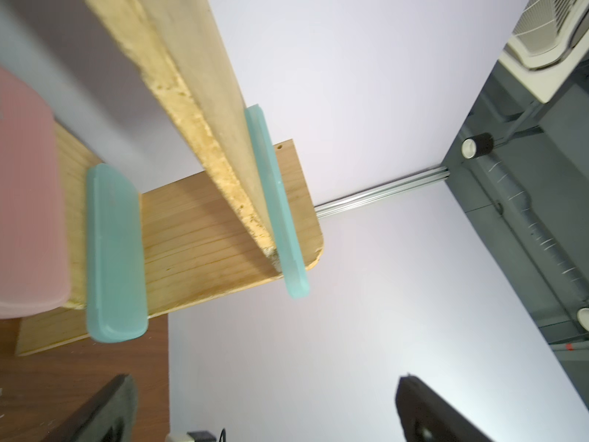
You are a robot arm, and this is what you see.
Q: How far does the pink case at (9, 260) lie from the point of view of this shot (inches)? Reply in plain English.
A: The pink case at (9, 260) sits 7.7 inches from the camera.
Q: hmm, the pink case at (9, 260)... left of my hand or right? Reply in plain English.
A: Relative to my fingers, the pink case at (9, 260) is on my left.
